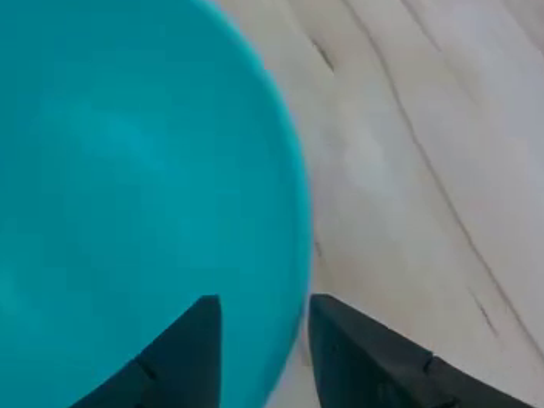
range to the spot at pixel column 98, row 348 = 16.9 cm.
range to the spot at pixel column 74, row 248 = 17.3 cm.
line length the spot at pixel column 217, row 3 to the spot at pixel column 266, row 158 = 9.5 cm.
